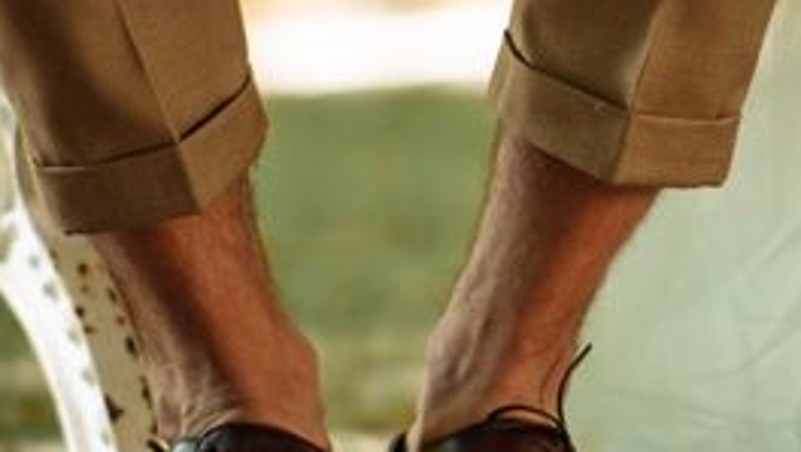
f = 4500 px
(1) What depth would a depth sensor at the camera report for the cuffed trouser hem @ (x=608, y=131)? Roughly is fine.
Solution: 2.0 m
